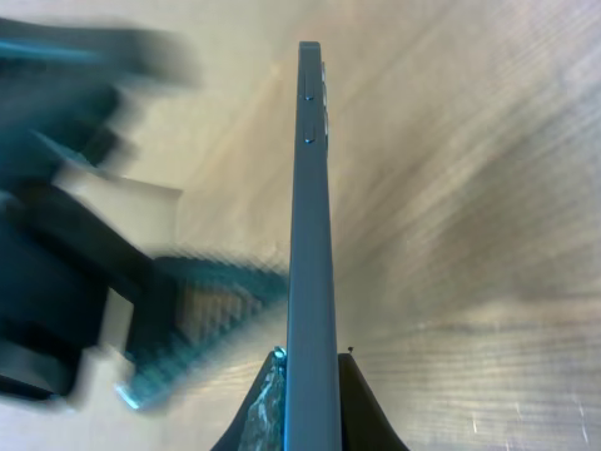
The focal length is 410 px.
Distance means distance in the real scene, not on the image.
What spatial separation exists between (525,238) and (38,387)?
8.72 inches

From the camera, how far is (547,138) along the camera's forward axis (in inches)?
7.99

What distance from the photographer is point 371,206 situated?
32.2 cm

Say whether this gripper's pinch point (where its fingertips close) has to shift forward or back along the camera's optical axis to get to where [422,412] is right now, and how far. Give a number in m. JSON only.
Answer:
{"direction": "back", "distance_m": 0.031}

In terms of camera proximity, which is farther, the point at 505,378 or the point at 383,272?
the point at 383,272

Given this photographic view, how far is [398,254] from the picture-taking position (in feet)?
0.947

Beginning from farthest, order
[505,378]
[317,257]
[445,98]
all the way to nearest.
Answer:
[445,98]
[505,378]
[317,257]

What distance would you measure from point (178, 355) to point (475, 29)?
0.253 m

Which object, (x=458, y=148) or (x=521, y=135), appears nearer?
(x=521, y=135)

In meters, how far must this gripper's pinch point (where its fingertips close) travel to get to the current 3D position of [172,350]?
0.083

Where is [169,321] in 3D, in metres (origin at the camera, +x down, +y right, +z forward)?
(0.038, -0.052, 0.165)

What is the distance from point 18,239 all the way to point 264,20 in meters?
0.440

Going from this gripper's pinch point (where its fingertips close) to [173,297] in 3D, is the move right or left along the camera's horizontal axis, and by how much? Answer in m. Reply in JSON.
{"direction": "left", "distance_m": 0.058}

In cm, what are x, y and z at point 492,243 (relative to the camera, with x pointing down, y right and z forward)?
(1.0, 10.9, 22.4)

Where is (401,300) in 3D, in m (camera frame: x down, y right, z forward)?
(0.052, 0.071, 0.281)

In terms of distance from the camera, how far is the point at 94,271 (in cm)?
16.2

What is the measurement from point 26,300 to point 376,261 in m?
0.226

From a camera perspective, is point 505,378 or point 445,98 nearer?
point 505,378

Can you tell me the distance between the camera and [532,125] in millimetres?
211

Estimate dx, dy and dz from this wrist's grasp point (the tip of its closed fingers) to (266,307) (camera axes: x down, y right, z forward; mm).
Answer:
(-3, -18, 60)

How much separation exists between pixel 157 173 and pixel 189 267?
69.7cm

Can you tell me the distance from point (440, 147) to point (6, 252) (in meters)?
0.237

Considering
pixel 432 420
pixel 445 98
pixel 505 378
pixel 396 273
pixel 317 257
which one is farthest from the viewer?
pixel 396 273

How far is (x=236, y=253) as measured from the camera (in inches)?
22.01

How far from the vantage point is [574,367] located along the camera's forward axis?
18.0 centimetres

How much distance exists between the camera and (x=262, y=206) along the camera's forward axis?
0.502m

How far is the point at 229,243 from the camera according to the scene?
0.588 m
